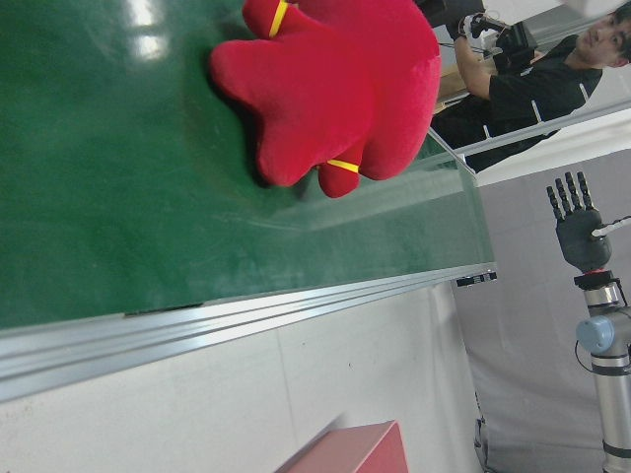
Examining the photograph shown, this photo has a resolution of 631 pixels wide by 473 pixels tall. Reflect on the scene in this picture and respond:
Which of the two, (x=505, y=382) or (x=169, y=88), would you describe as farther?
(x=505, y=382)

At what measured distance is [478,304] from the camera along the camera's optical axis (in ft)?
5.477

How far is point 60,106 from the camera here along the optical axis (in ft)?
0.551

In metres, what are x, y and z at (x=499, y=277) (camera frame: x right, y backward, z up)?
(0.656, -1.636, -0.146)

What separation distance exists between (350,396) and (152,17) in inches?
27.40

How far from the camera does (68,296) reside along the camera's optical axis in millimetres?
156

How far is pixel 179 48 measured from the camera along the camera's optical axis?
239mm

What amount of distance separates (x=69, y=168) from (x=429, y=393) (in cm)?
116.5

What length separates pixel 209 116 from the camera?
0.249 metres

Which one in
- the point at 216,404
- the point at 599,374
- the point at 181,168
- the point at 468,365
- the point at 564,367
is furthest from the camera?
the point at 468,365

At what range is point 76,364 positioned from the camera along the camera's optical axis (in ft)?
0.513

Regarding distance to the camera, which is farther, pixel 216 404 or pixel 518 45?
pixel 518 45

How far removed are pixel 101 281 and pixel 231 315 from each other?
0.251ft

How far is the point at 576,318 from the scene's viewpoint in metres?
1.524

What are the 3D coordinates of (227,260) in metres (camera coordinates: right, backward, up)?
(-0.047, -0.236, -0.012)

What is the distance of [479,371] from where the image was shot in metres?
1.666

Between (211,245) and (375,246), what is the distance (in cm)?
25.2

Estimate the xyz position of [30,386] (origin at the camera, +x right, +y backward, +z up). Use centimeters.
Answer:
(-9.0, -14.2, -4.7)

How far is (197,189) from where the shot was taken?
0.227 m

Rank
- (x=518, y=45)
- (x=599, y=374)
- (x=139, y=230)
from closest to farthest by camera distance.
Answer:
(x=139, y=230) < (x=599, y=374) < (x=518, y=45)

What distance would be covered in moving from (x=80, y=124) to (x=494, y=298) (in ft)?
5.455

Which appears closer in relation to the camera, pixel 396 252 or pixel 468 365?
pixel 396 252

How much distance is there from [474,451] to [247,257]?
1521mm
